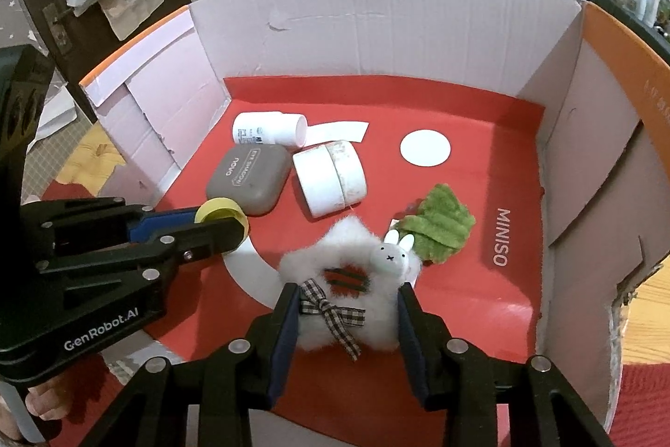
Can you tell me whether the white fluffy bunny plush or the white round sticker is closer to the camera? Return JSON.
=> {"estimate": "white fluffy bunny plush"}
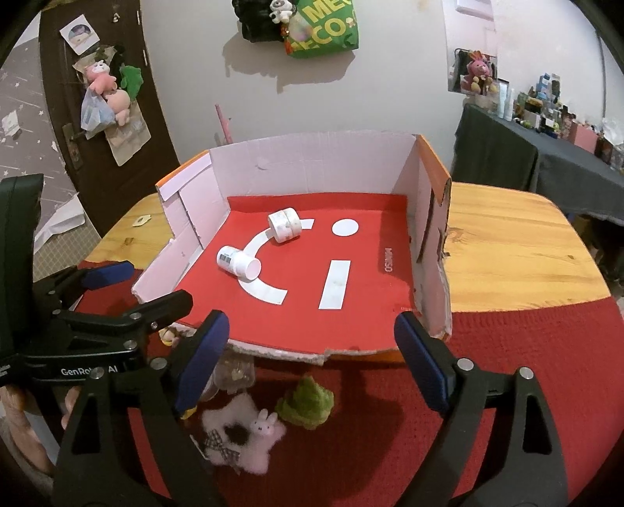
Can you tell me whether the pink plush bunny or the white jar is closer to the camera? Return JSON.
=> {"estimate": "pink plush bunny"}
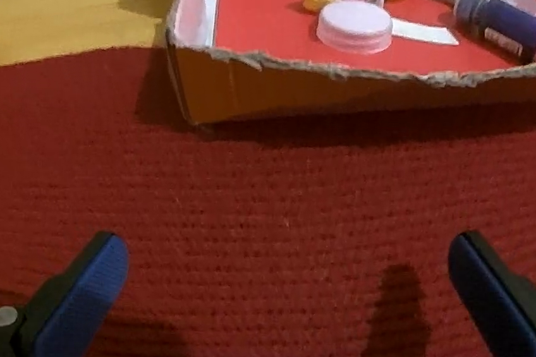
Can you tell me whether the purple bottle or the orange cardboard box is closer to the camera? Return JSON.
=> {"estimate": "orange cardboard box"}
